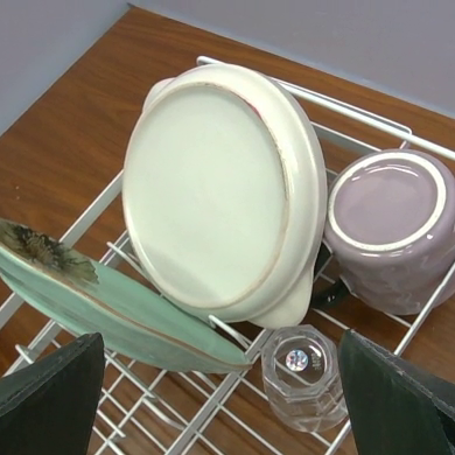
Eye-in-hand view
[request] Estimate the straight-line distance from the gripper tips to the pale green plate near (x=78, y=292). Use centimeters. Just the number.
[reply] 8.3
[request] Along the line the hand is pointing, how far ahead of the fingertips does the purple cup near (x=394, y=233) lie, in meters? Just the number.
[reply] 0.116
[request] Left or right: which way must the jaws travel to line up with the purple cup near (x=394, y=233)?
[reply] right
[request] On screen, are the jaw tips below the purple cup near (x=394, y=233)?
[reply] yes
